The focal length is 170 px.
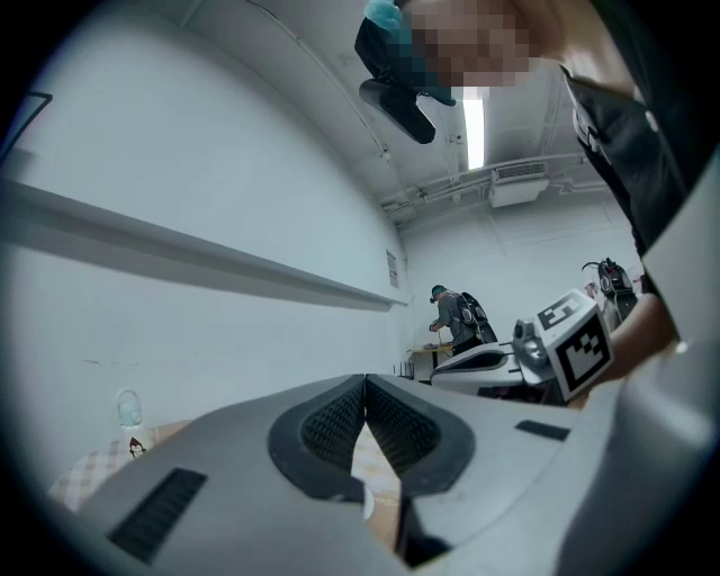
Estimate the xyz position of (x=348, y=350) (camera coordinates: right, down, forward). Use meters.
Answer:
(-0.114, 0.529, 1.411)

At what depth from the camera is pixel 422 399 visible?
0.069 metres

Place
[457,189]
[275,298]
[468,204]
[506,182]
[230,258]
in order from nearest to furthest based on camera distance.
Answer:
[230,258] → [275,298] → [506,182] → [457,189] → [468,204]

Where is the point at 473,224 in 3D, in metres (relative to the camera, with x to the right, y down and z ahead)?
(1.832, -1.066, 2.402)

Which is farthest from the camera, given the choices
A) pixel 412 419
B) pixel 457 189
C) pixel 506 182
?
pixel 457 189

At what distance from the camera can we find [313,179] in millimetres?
1196

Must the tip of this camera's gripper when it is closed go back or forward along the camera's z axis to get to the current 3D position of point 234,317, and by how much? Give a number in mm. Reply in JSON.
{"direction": "forward", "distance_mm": 605}

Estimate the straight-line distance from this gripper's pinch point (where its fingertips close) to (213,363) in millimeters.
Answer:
858

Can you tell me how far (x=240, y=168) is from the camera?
0.666m

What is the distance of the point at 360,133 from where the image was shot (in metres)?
1.475

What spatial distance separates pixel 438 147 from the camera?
1699 millimetres

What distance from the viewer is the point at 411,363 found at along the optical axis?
2.123 metres

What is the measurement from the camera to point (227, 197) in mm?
615

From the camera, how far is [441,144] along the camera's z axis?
165.0 centimetres

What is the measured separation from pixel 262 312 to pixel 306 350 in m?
0.385

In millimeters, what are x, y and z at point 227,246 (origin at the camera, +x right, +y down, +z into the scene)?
(-571, -181, 606)

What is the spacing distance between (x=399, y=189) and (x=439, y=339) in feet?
7.548

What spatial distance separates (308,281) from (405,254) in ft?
7.135

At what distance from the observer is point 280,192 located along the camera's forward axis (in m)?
0.901

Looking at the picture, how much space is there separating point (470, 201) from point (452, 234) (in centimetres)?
71.5

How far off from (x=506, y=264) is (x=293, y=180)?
9.419 feet

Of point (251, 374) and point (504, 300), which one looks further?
point (504, 300)

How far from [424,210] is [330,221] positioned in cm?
218.8

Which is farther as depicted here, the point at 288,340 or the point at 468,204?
the point at 468,204

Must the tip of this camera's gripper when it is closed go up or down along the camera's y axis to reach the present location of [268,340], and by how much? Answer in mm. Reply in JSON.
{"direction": "down", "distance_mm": 228}

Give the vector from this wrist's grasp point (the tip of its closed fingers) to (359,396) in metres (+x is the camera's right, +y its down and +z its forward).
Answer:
(-0.009, 0.012, -0.016)

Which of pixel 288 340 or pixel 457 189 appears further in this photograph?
pixel 457 189
